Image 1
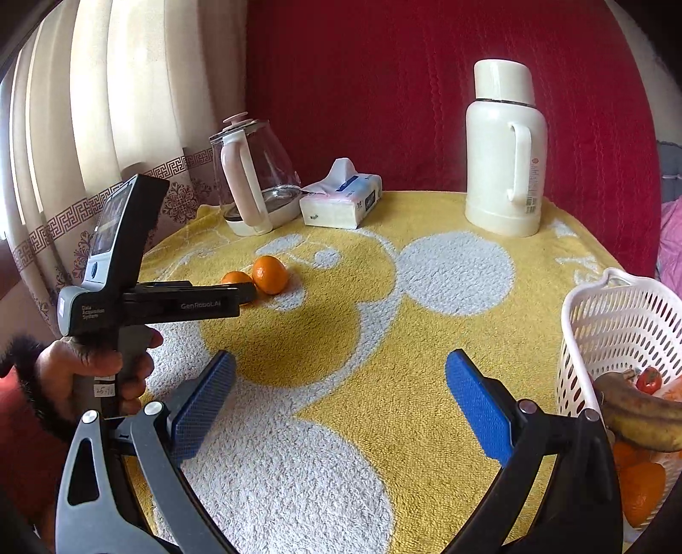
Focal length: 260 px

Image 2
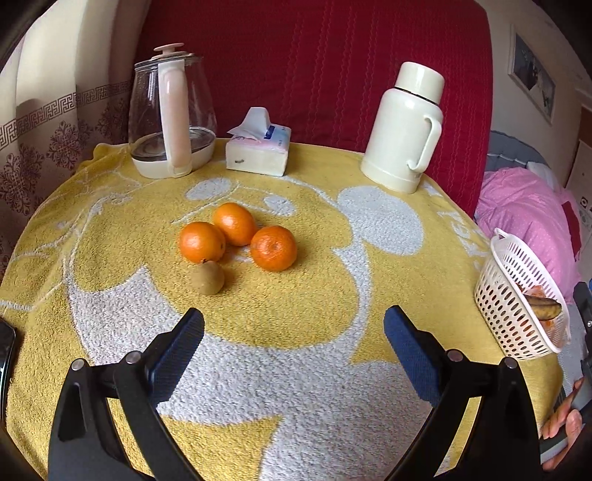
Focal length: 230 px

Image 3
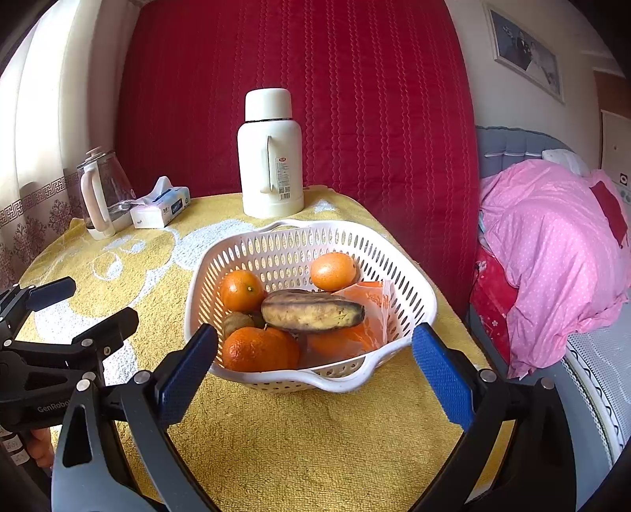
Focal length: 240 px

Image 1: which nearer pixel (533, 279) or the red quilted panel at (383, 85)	Pixel (533, 279).
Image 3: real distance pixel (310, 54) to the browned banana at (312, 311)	109.2 cm.
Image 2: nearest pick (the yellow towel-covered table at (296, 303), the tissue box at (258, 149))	The yellow towel-covered table.
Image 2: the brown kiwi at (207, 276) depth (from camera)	16.3 cm.
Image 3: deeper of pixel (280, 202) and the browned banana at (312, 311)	Pixel (280, 202).
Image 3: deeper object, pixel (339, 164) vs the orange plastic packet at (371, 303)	Pixel (339, 164).
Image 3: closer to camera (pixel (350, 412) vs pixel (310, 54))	Pixel (350, 412).
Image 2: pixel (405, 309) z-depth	19.1 cm.
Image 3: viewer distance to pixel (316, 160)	90.5 cm.
